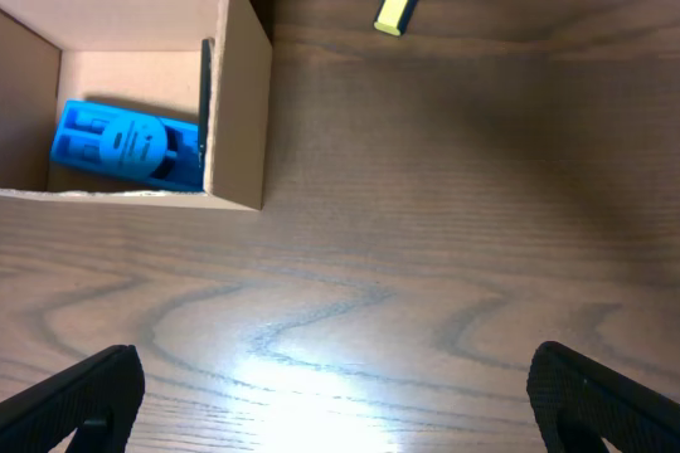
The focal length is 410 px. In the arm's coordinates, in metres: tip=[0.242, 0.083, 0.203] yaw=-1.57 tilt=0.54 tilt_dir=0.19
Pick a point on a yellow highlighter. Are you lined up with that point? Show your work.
Yellow highlighter: pixel (388, 25)
Where the gripper would land: (363, 299)
Gap right in the picture: about 0.019 m
Gap up in the picture: about 0.205 m
Picture right, in the arm's axes = (cos(yaw), sin(yaw)) = (cos(-1.57), sin(-1.57)) = (0.001, -1.000)
Picture up, in the arm's axes = (-sin(yaw), cos(yaw)) = (1.000, 0.001)
Move = gap right * picture right + gap up * picture up = 0.019 * (0.001, -1.000) + 0.205 * (1.000, 0.001) = (0.205, -0.019) m
New position = tip + move = (0.242, 0.083) + (0.205, -0.019) = (0.447, 0.064) m
Length of the move = sqrt(0.205^2 + (-0.019)^2) = 0.206 m
Lined up (within 0.02 m)? 0.206 >= 0.02, so no
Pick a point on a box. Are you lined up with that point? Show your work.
Box: pixel (29, 54)
Where the gripper would land: (363, 299)
Gap right in the picture: about -0.260 m
Gap up in the picture: about 0.186 m
Picture right, in the arm's axes = (cos(yaw), sin(yaw)) = (cos(-1.57), sin(-1.57)) = (0.001, -1.000)
Picture up, in the arm's axes = (-sin(yaw), cos(yaw)) = (1.000, 0.001)
Move = gap right * picture right + gap up * picture up = -0.260 * (0.001, -1.000) + 0.186 * (1.000, 0.001) = (0.186, 0.260) m
New position = tip + move = (0.242, 0.083) + (0.186, 0.260) = (0.428, 0.343) m
Length of the move = sqrt(0.186^2 + 0.260^2) = 0.320 m
Lined up (within 0.02 m)? 0.320 >= 0.02, so no
